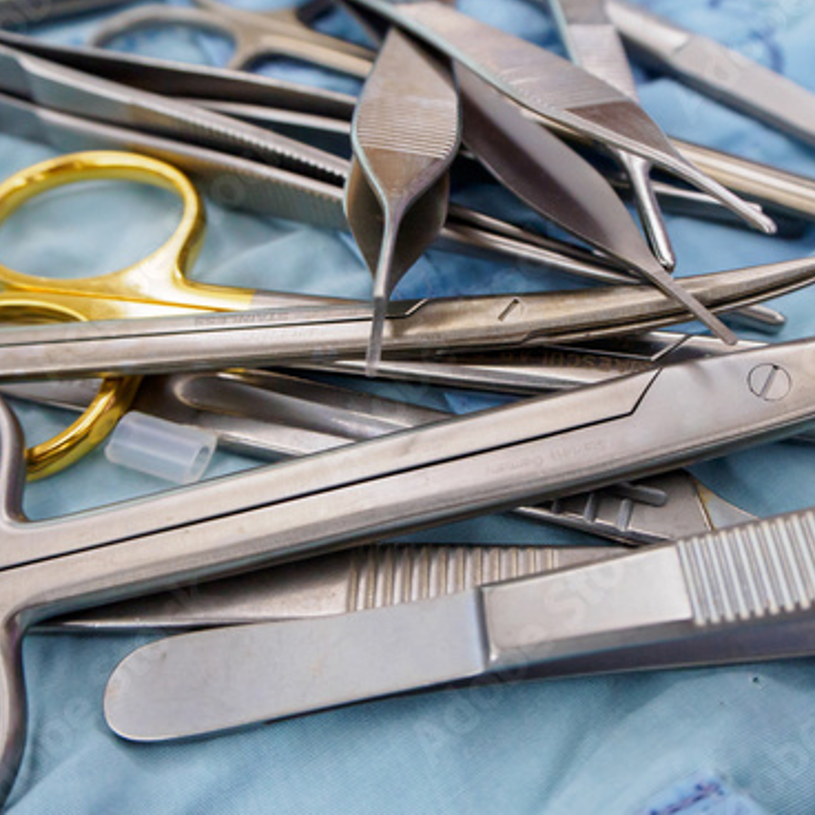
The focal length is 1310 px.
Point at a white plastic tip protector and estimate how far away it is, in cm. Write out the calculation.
Location: (160, 448)
Edges: (109, 439), (211, 457)
Size in pixels = √((211 - 109)² + (457 - 439)²) = 104 px
Real size ≈ 1.3 cm
Depth = focal length × real size / size in pixels = 1310 × 1.3 / 104 = 16.4 cm
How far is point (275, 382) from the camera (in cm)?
16.9
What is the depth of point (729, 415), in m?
0.15
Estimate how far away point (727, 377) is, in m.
0.15
